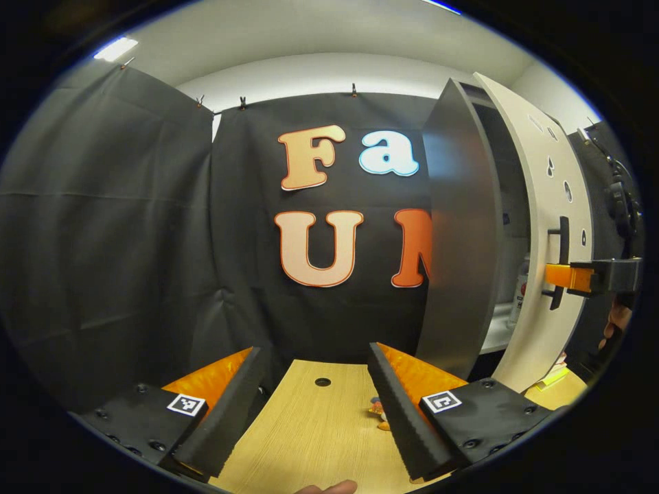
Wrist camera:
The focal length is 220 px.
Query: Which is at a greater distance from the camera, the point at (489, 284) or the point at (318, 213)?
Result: the point at (318, 213)
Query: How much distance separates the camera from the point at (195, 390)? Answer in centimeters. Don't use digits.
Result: seven centimetres
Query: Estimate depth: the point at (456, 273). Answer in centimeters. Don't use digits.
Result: forty-six centimetres
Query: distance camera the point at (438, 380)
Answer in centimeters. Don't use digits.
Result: nine centimetres
